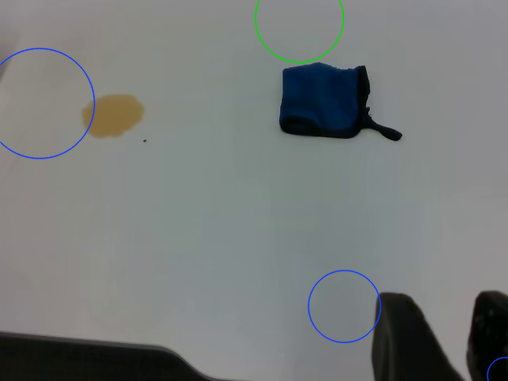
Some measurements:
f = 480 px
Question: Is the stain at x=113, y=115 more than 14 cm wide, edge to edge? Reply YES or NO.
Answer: NO.

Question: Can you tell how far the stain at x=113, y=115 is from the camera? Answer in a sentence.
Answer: I'd estimate 62.0 cm.

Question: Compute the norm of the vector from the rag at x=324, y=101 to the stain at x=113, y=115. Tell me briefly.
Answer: Estimated: 26.9 cm.

